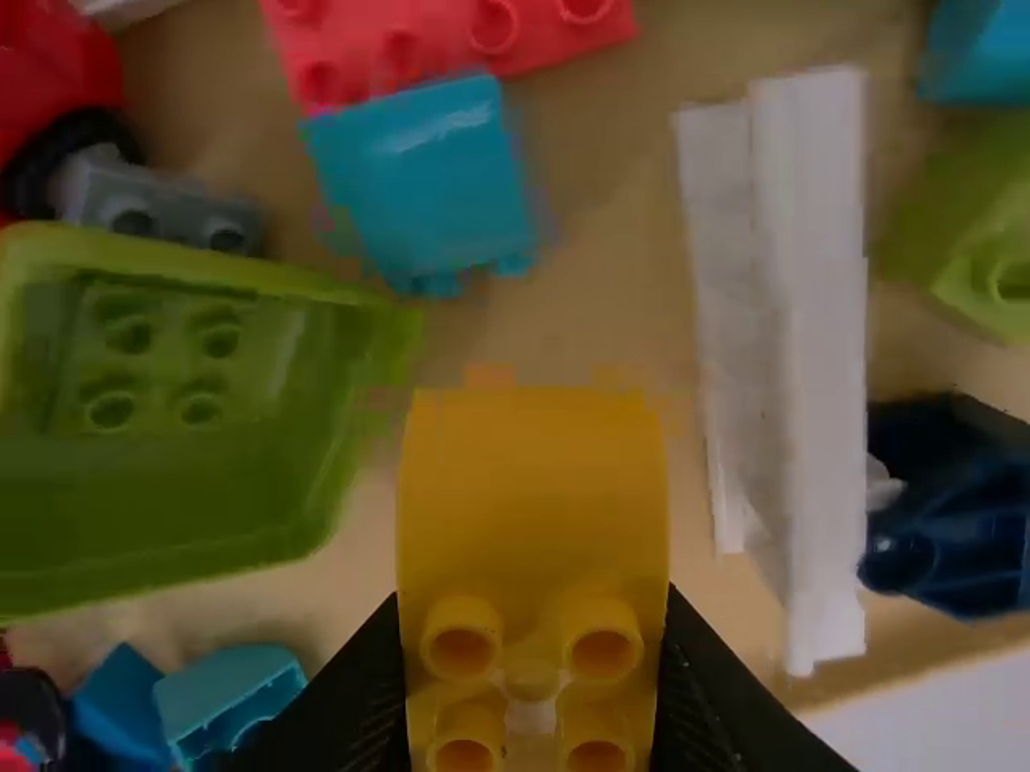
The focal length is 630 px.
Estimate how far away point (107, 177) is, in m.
0.105
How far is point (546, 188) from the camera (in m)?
0.128
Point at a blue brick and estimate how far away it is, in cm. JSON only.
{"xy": [422, 179], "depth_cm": 10.3}
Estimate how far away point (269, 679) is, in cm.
16.0
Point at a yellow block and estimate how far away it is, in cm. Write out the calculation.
Location: (531, 500)
Edges: (398, 577), (667, 577)
Span in pixels = 667 − 398 = 269 px
Actual span ≈ 3.2 cm
Depth = focal length × actual span ÷ span in pixels = 630 × 3.2 ÷ 269 = 7.5 cm
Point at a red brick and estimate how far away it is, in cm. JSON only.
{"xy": [443, 49], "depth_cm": 10.9}
